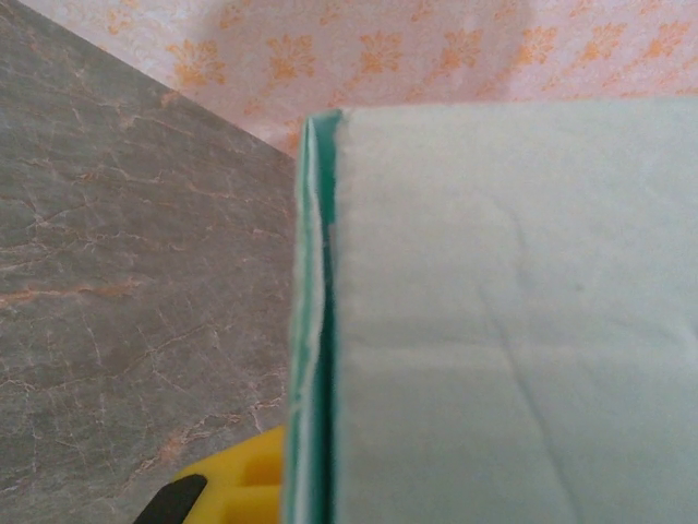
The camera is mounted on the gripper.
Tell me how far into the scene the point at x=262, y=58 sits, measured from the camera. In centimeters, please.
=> Roughly 42.3 centimeters from the viewpoint.
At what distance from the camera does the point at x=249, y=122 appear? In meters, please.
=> The camera is 0.479 meters from the point at x=249, y=122.
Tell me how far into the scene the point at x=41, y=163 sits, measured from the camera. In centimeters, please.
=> It's roughly 27.1 centimeters from the lens.
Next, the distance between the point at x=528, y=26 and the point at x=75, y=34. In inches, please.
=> About 17.7 inches apart.
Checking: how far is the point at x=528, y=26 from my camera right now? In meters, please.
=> Depth: 0.466 meters.
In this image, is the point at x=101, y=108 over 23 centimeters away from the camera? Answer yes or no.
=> Yes
